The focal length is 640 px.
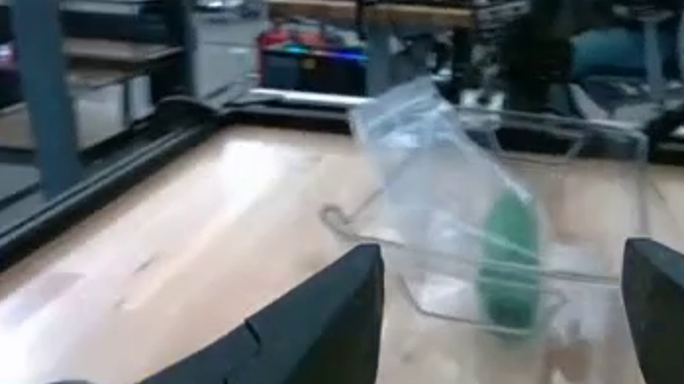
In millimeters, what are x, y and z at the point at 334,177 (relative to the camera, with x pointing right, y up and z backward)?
(-5, 15, -647)

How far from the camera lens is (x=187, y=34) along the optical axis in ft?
6.348

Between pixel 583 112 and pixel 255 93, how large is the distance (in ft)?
1.412

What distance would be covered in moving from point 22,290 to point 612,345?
38.8 centimetres

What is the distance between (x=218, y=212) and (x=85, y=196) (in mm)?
109

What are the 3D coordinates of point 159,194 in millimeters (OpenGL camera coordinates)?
(-162, -2, -614)

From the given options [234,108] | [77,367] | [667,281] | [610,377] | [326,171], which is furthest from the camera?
[234,108]

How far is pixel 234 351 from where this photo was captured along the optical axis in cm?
6.9

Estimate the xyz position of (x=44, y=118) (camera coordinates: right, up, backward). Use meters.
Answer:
(-0.633, 0.162, -1.489)

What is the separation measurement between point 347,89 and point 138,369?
2174 mm

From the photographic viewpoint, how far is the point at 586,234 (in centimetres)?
52.3

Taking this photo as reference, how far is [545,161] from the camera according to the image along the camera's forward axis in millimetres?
689

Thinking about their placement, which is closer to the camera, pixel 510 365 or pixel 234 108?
pixel 510 365

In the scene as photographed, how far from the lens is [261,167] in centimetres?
67.7

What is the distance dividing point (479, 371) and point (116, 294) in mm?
246

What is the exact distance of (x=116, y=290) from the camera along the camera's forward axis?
1.511 ft

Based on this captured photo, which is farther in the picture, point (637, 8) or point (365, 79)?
point (365, 79)

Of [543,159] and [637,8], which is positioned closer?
[637,8]

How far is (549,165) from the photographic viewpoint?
0.676 metres

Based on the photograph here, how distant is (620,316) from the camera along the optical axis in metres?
0.409

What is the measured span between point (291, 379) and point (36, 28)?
151.8 cm

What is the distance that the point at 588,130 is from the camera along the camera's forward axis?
0.706 m

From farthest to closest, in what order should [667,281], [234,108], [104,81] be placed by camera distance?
1. [104,81]
2. [234,108]
3. [667,281]
